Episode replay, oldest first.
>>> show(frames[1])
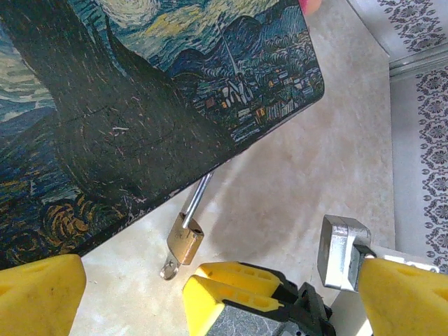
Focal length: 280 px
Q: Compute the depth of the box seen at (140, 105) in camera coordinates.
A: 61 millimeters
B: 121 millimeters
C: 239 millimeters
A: B
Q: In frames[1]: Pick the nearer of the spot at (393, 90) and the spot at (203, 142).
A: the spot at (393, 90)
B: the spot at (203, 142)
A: B
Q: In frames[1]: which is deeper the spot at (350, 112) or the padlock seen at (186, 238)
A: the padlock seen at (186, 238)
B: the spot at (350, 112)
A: B
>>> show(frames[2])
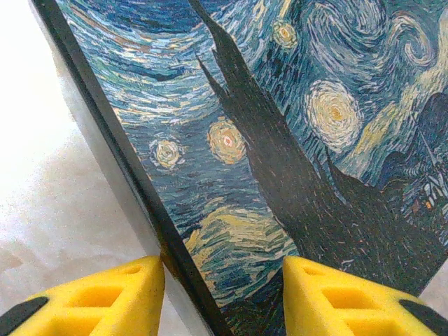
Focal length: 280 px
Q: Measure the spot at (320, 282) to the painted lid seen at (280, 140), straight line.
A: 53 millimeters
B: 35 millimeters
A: A
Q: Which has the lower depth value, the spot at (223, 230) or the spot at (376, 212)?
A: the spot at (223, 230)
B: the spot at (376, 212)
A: A
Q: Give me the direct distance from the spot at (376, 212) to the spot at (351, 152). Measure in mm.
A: 29 millimeters
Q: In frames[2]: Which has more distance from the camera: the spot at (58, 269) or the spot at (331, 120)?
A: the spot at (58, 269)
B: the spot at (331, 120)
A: A
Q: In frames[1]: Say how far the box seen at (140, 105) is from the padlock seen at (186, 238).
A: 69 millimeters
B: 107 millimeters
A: B
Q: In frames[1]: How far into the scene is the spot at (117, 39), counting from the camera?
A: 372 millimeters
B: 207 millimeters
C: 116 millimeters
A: C
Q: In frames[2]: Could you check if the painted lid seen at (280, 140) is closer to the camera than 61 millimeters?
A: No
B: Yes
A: A
